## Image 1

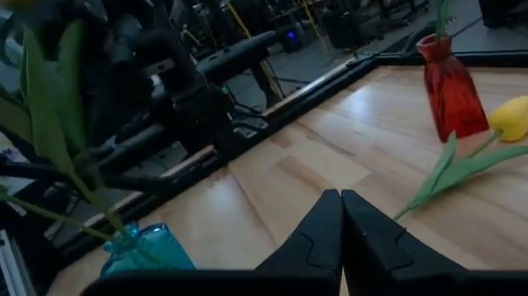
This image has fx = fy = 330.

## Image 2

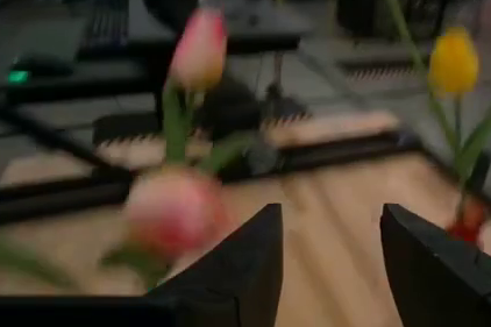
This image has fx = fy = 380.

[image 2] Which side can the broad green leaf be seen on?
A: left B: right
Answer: B
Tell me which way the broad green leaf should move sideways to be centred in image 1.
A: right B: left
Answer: A
